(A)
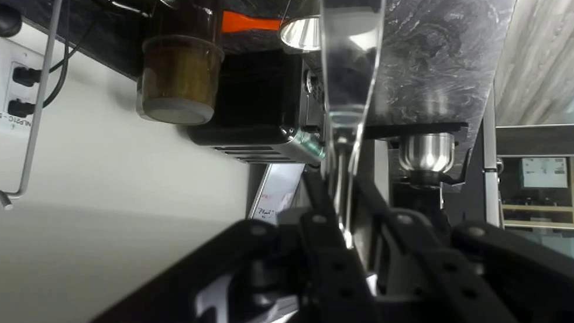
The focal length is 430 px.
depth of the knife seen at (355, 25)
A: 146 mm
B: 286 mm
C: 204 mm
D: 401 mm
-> A: 146 mm
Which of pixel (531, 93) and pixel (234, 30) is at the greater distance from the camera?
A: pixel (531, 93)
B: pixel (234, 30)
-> A: pixel (531, 93)
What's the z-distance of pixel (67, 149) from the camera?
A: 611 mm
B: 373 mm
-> A: 611 mm
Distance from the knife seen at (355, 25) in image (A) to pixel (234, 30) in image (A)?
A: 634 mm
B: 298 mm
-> A: 634 mm
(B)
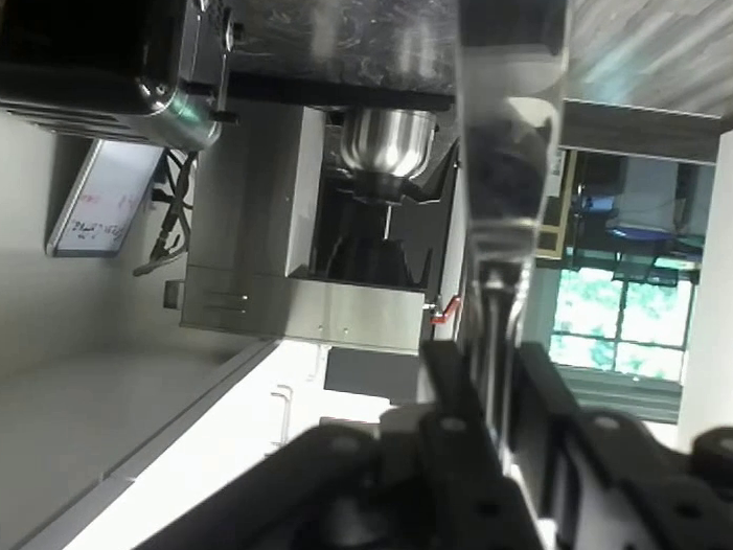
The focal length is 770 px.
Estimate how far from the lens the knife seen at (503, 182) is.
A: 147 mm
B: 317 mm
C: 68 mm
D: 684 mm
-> A: 147 mm
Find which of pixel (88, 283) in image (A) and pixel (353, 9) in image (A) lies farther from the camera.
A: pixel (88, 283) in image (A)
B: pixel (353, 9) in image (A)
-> A: pixel (88, 283) in image (A)
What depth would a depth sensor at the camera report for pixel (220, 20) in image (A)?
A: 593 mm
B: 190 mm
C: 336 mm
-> A: 593 mm
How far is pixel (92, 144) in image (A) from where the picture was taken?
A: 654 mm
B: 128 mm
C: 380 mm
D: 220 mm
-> A: 654 mm
